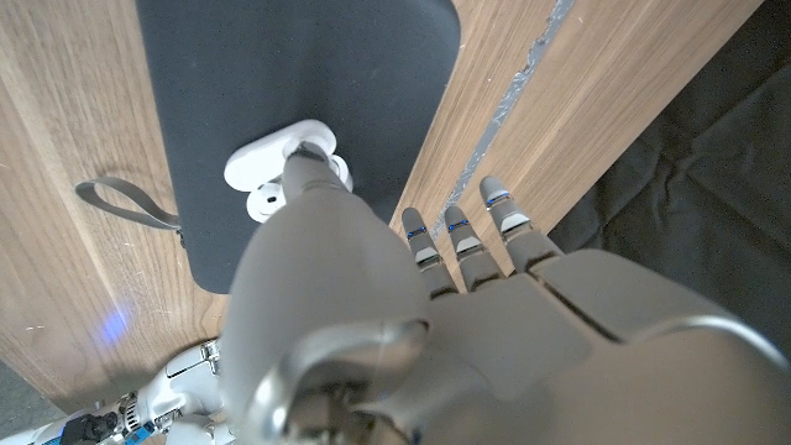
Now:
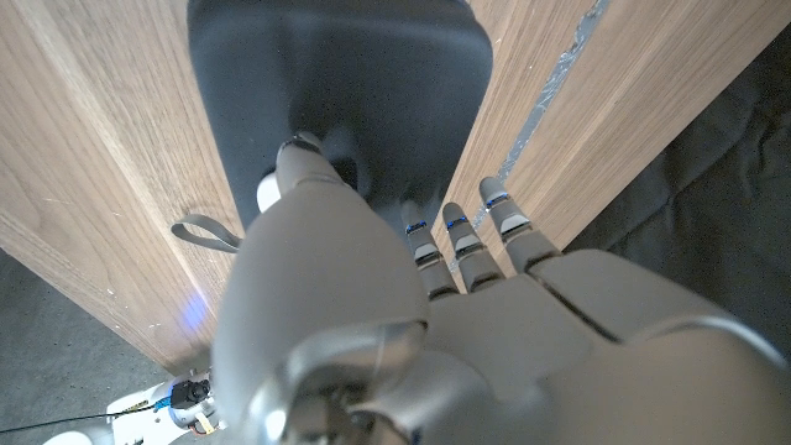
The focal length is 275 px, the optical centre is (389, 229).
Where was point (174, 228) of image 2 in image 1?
[81, 188]
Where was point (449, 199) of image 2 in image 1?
[408, 204]
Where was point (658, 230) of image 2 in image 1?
hidden
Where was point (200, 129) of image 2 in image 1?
[133, 71]
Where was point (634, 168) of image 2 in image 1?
[572, 198]
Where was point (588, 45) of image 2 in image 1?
[538, 69]
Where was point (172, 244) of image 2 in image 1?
[76, 215]
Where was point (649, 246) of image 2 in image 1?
hidden
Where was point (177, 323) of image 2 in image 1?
[70, 326]
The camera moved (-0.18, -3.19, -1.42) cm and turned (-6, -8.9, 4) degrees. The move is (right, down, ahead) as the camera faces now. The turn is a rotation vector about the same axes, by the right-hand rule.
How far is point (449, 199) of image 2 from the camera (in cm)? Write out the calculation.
In image 1: (408, 204)
Lens distortion: small
With the camera's turn undone = (408, 204) rotated by (6, 8.9, -4) degrees = (449, 171)
Disparity in y = 171 - 199 = -28 px
Pixels from centre = 171 - 229 = -58 px
Depth = (focal length × move down - pixels from centre × move ahead) / disparity = (275 × (-3.19) - (-58) × (-1.42)) / (-28) = (-877.25 - 82.36) / (-28) = -959.61 / (-28) = 34.3 cm
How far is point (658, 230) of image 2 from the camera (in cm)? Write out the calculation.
In image 1: hidden, so can't triangulate
Estimated depth ≈ 41.5 cm
